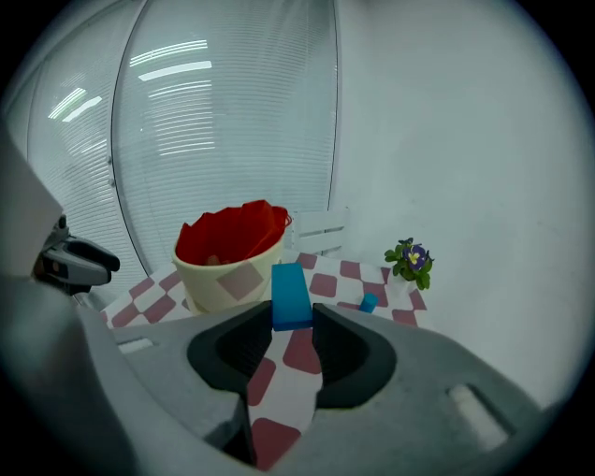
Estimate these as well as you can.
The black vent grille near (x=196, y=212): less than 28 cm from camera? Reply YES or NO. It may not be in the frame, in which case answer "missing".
missing
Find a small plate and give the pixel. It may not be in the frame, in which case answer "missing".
missing
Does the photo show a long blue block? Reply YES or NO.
YES
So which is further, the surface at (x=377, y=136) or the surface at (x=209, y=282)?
the surface at (x=377, y=136)
